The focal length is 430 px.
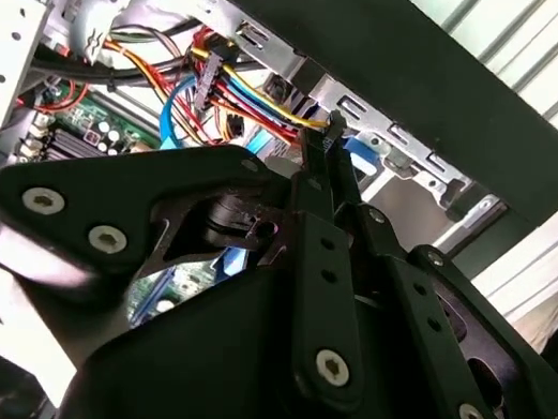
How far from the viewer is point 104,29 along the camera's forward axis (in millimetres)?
257

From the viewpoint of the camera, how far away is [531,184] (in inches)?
7.09

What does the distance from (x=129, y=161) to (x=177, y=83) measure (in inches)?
7.44

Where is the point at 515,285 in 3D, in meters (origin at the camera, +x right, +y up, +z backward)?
(0.253, -0.081, -0.447)

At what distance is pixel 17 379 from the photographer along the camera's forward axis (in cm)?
37.4

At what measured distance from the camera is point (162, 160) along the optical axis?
9.7cm

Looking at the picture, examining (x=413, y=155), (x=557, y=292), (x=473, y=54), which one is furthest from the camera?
(x=557, y=292)

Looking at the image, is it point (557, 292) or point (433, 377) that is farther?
point (557, 292)

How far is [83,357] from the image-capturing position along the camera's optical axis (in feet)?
0.22

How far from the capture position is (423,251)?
121 mm

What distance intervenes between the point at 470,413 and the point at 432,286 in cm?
3.4

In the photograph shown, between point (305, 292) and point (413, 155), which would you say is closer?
point (305, 292)

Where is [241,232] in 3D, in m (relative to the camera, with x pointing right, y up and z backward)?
(-0.010, -0.006, -0.115)

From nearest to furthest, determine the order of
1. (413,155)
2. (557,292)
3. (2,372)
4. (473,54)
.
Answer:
(413,155) < (473,54) < (2,372) < (557,292)

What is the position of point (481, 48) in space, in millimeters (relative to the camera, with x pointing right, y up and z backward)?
(157, 124, -316)

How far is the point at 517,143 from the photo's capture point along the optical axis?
170mm

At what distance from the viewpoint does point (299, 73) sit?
0.531 feet

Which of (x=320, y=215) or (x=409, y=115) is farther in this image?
(x=409, y=115)

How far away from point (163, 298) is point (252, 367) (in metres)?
0.40

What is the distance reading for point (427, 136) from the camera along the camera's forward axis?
0.559 ft

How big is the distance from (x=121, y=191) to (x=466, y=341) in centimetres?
9.0

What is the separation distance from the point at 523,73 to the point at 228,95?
0.912 ft
